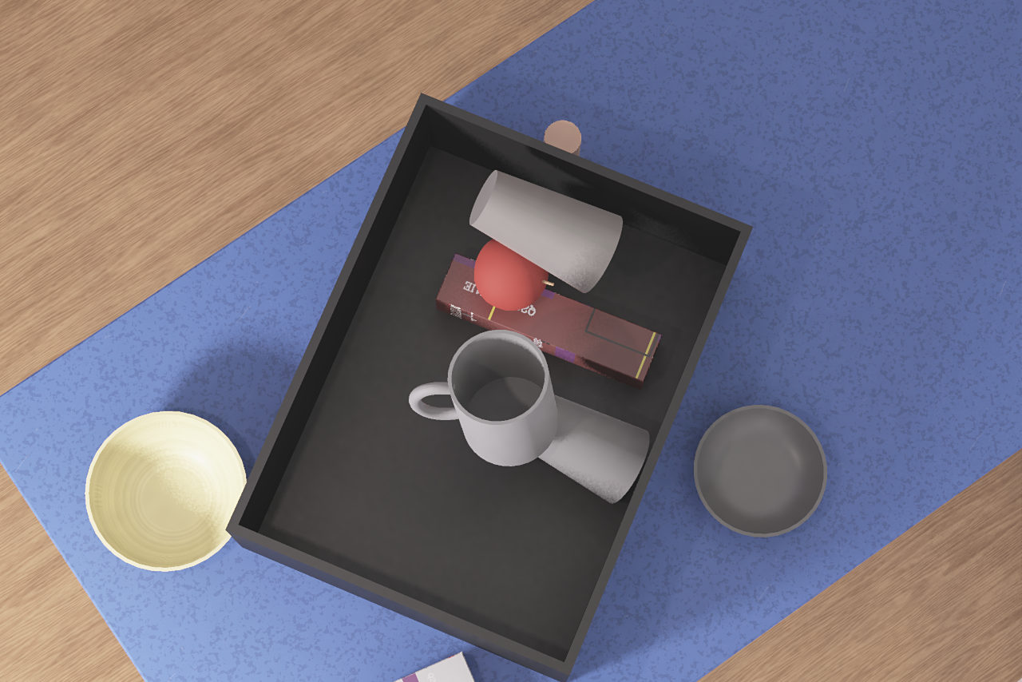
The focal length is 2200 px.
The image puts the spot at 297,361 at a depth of one hundred ninety-two centimetres.
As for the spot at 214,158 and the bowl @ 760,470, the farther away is the spot at 214,158.
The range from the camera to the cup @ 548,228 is one hundred seventy-nine centimetres.
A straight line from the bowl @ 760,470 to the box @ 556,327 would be twenty-two centimetres long.
